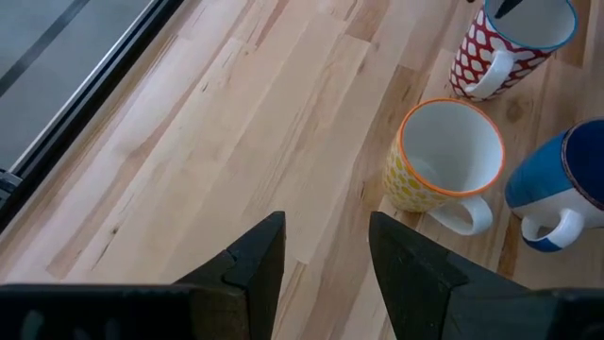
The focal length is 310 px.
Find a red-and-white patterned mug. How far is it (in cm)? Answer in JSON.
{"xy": [511, 42], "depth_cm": 27.5}
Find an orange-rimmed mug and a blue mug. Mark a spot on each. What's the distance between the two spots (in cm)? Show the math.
Orange-rimmed mug: at (445, 161), depth ~ 31.5 cm
Blue mug: at (554, 188), depth ~ 25.5 cm
Gap in the image plane ~ 6.9 cm
Depth gap = 31.5 - 25.5 = 6.0 cm
Total distance = sqrt(gap in the image plane**2 + depth gap**2) = sqrt(6.9**2 + 6.0**2) = 9.1 cm
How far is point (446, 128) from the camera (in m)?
0.281
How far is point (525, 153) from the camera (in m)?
0.353
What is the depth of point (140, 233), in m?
0.328
